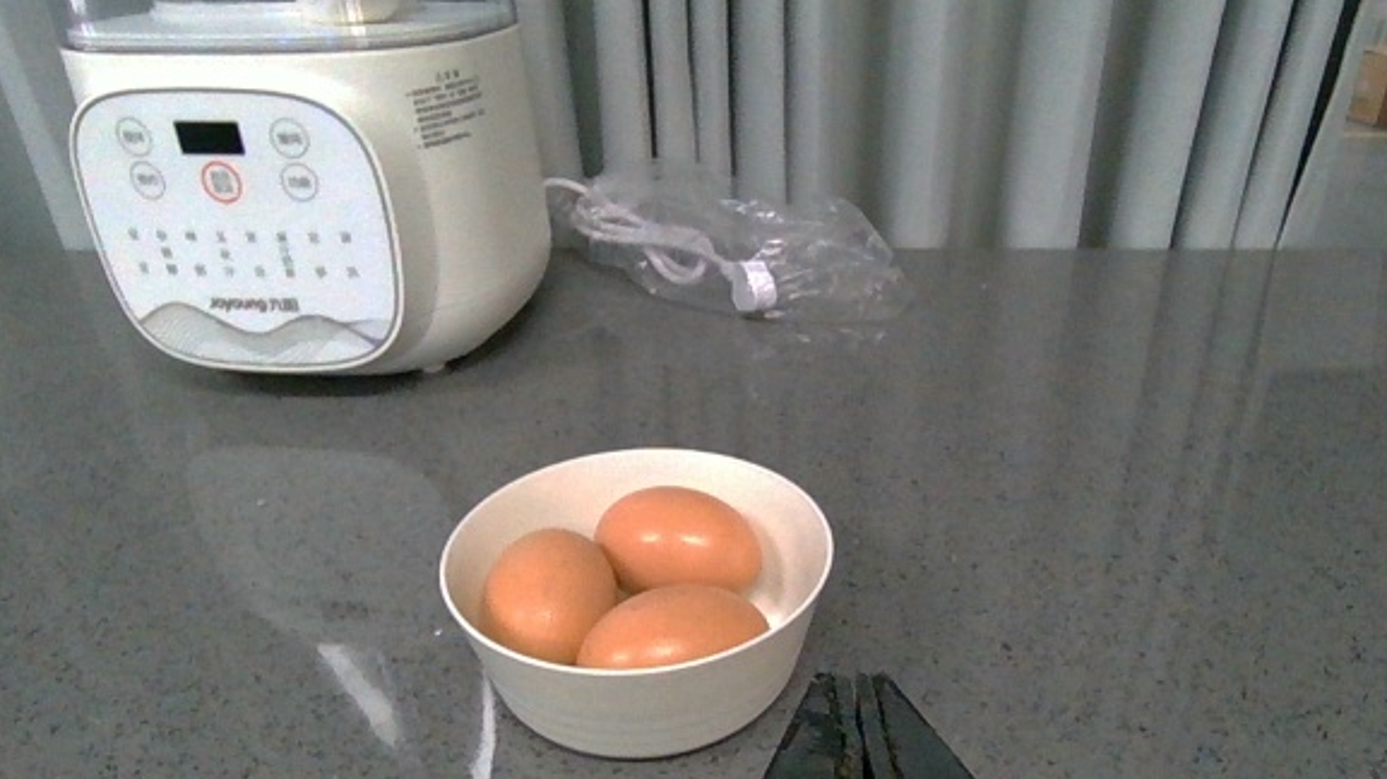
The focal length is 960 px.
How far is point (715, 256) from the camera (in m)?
0.597
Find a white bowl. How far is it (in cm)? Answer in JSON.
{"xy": [659, 712], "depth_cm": 25.5}
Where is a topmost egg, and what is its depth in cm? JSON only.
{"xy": [669, 534], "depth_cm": 31.1}
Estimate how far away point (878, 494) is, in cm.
40.4
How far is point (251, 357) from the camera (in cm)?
46.7
